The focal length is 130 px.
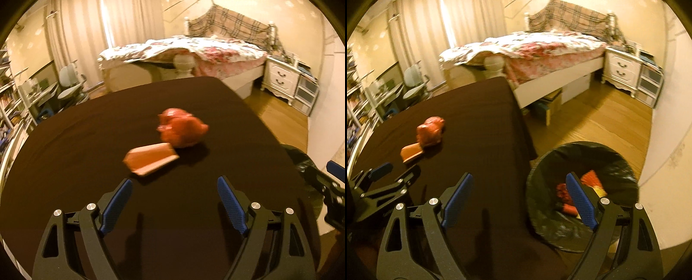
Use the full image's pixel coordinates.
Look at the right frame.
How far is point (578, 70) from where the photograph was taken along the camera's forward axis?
1.033 m

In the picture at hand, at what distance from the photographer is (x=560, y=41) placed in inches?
30.01

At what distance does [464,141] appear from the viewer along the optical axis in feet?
0.660

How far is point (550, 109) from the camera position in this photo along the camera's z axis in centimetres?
103.3

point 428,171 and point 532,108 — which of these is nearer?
point 428,171

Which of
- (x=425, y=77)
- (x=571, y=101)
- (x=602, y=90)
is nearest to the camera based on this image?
(x=571, y=101)

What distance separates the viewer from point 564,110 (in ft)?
3.799

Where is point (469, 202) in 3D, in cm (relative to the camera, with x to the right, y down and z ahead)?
(-5.8, 7.2, 13.2)

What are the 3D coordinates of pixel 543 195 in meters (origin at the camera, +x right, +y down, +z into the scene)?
(0.053, 0.128, 0.279)

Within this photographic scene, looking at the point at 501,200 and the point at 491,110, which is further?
the point at 491,110

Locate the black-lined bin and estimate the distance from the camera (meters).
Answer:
(625, 164), 0.250 meters

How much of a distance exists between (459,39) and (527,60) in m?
2.436

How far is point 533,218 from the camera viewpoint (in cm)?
22.0

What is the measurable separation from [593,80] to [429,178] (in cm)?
205.0

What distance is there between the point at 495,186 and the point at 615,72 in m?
1.910

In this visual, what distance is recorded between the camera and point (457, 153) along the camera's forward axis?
186 mm

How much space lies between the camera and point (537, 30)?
6.498ft

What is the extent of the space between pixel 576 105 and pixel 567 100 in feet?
0.360
